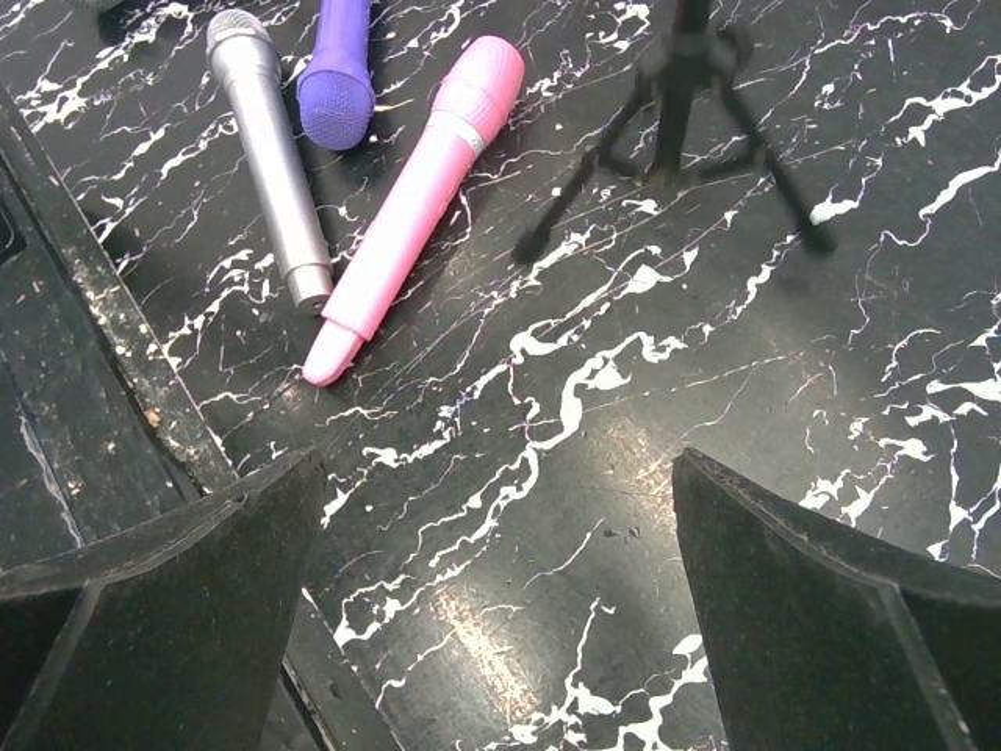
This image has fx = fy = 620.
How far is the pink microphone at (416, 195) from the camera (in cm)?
37.3
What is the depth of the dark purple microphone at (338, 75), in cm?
38.9
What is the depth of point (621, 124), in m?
0.38
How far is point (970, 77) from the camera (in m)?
0.35
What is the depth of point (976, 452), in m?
0.29
